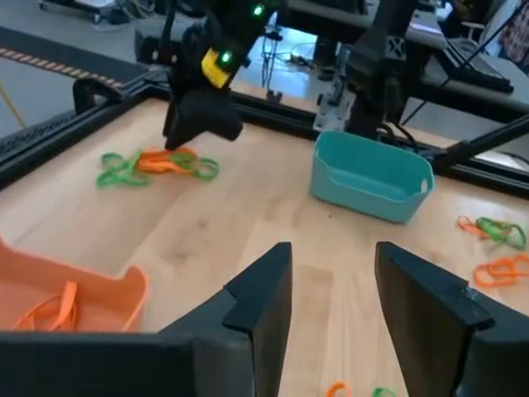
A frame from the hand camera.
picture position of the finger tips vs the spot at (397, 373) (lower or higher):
Higher.
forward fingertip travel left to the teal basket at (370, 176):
40.0 cm.
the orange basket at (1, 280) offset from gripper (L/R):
Left: 23.8 cm.
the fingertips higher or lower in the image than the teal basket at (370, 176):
Lower.
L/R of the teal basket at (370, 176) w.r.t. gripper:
Right.
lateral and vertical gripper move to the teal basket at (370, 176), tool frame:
Right: 8.8 cm, then down: 8.7 cm.
